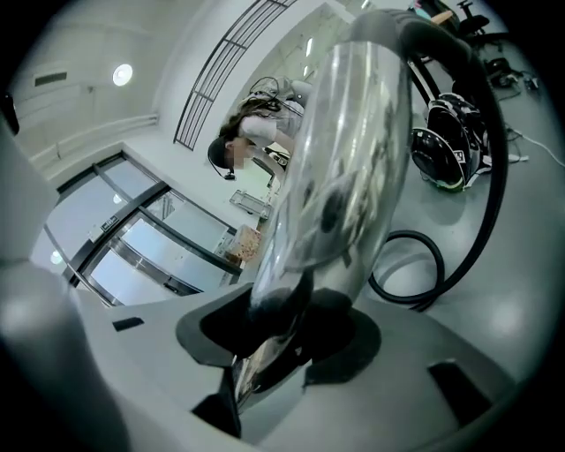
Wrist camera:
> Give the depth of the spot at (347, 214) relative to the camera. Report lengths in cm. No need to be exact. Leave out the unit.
7
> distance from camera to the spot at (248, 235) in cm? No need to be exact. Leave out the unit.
287
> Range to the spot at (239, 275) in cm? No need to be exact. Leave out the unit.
270
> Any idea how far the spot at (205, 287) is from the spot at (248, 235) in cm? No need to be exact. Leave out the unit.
136
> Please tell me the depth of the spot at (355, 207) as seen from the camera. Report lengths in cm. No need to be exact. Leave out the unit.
7
